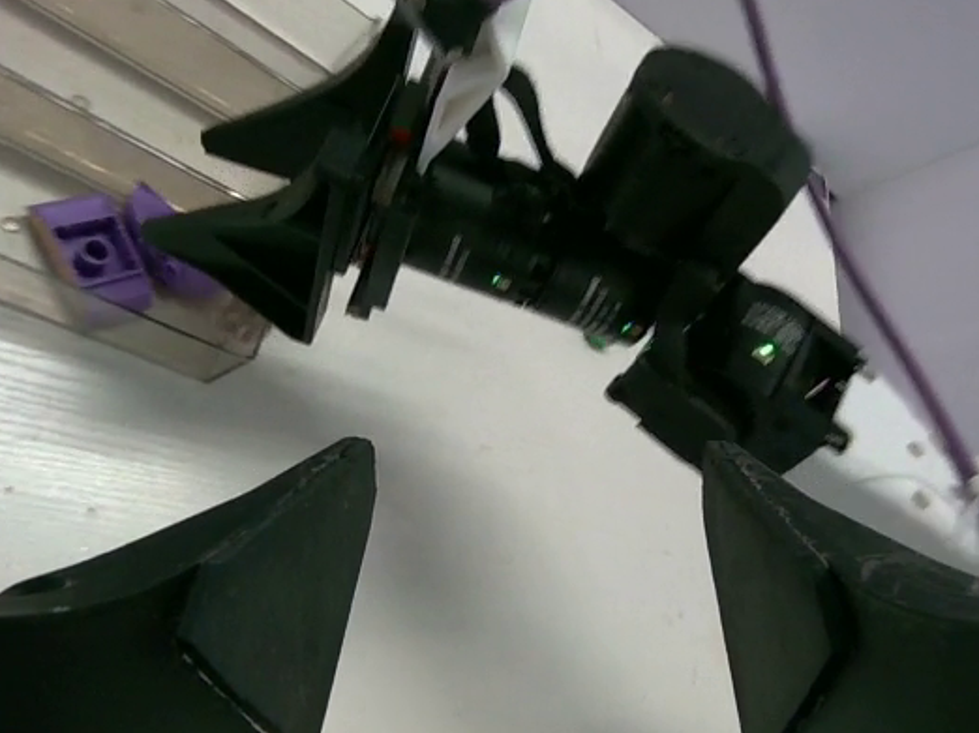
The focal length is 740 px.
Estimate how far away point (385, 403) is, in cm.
47.1
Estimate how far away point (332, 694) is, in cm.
41.0
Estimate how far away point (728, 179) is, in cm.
24.3
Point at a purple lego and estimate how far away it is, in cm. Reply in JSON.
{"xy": [81, 235], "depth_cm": 35.8}
